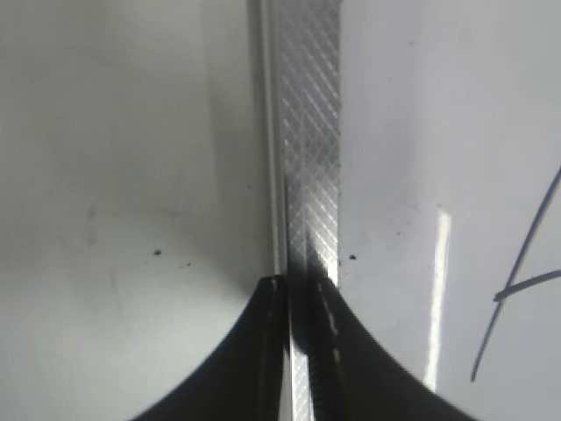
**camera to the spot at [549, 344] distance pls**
Depth: 6 in.

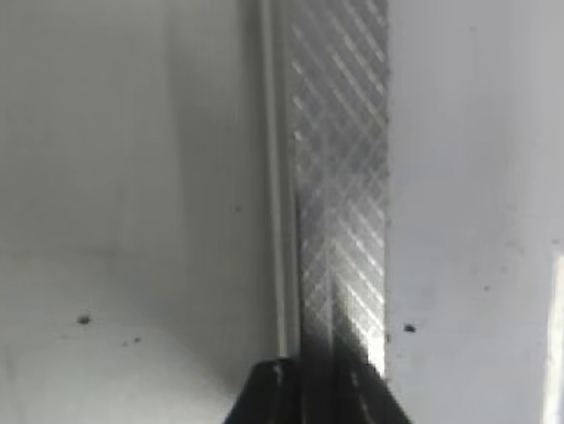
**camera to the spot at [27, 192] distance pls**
Depth: 4 in.

